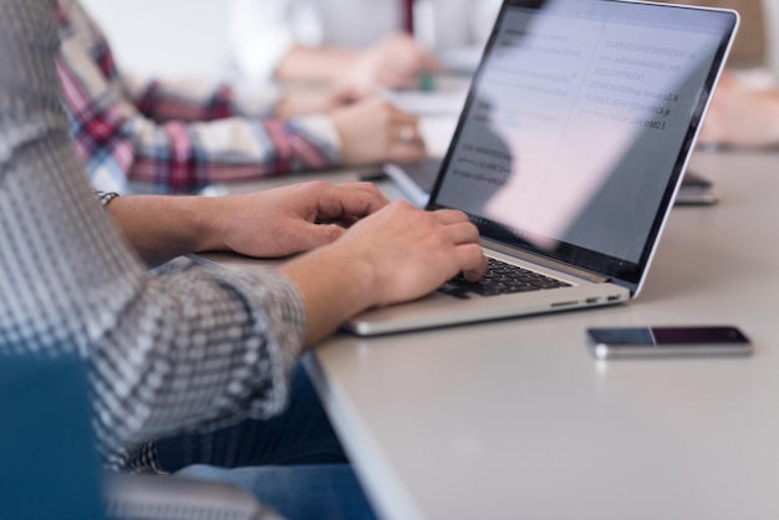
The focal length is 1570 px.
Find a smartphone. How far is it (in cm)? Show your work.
Pixel: (667, 342)
Edges: (589, 342), (749, 341)
Size in the image = √((749 - 589)² + (342 - 341)²) = 160 px
Actual size ≈ 11.8 cm
Depth = focal length × actual size / size in the image = 1570 × 11.8 / 160 = 115.8 cm
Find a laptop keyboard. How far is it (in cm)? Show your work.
Pixel: (500, 281)
Edges: (438, 287), (569, 284)
Size in the image = √((569 - 438)² + (287 - 284)²) = 131 px
Actual size ≈ 10.5 cm
Depth = focal length × actual size / size in the image = 1570 × 10.5 / 131 = 125.8 cm
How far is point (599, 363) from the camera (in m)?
1.137
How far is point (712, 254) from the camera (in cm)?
139.9
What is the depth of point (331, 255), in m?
1.172
